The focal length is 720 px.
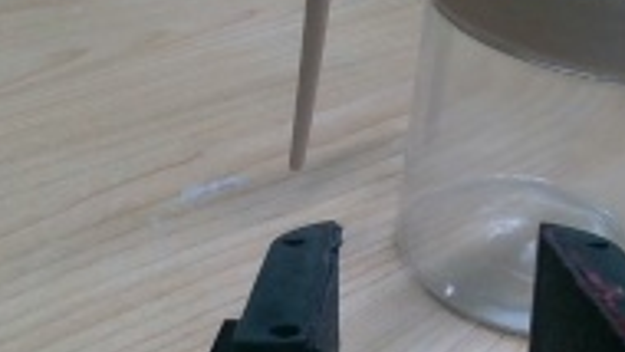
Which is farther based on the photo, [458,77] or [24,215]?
[24,215]

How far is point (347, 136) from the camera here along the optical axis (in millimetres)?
261

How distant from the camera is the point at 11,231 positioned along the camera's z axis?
209mm

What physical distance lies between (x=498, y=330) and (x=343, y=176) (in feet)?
0.263

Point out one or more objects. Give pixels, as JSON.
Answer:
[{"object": "clear glass jar", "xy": [570, 93]}]

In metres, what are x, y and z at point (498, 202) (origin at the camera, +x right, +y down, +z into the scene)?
(0.044, 0.006, 0.166)

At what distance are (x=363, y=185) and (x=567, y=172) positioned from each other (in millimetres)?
91

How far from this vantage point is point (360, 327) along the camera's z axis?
183 mm

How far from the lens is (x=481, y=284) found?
180 mm

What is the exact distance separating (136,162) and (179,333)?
0.079m

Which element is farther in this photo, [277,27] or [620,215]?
[277,27]

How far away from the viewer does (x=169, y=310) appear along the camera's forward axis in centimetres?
18.6

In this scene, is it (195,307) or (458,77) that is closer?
(458,77)

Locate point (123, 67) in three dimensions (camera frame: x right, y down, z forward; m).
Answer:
(-0.074, -0.042, 0.296)

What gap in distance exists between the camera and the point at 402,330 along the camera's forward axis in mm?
183

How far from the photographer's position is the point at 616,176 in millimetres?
153

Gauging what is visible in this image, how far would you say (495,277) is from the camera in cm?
17.6

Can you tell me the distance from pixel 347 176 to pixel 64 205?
89 millimetres
